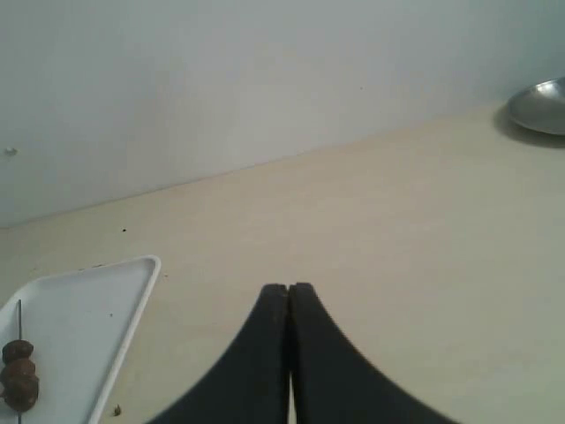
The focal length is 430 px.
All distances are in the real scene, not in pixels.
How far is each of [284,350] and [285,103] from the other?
56.4 cm

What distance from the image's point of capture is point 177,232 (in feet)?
1.865

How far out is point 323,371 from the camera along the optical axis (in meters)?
0.075

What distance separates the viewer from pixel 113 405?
0.354 m

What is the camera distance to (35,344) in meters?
0.440

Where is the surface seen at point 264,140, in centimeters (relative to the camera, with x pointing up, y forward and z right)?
(8.2, 66.4, -2.5)

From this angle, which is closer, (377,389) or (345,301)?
(377,389)

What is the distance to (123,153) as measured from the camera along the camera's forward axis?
2.168 feet

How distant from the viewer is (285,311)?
9.9 centimetres

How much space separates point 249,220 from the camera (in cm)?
55.0

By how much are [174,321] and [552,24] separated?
60.9cm

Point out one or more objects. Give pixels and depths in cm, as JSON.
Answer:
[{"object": "bowl", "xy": [540, 106], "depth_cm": 60.8}]

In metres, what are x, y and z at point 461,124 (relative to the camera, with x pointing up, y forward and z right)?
(0.102, 0.635, 0.261)

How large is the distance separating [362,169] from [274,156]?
153 mm

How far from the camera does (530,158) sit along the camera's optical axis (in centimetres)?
51.0

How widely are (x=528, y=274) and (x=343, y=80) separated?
0.358m

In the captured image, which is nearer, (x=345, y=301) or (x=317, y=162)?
(x=345, y=301)

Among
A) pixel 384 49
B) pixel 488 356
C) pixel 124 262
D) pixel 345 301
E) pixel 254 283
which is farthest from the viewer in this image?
pixel 384 49
